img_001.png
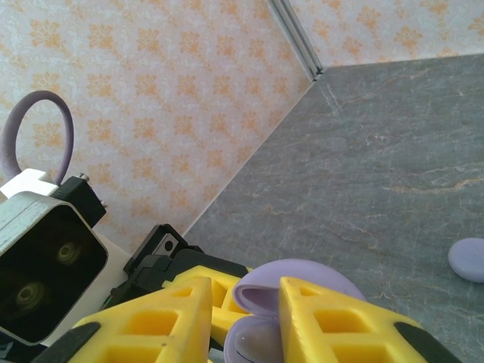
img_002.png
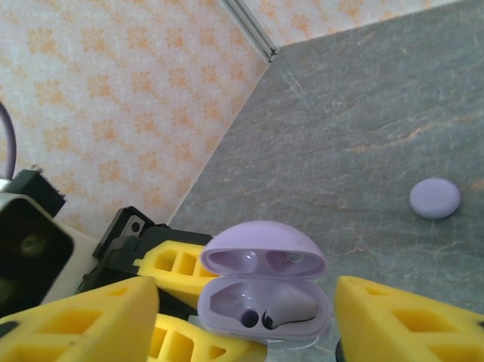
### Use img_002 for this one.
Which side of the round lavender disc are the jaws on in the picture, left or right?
Left

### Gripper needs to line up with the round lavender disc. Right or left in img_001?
Right

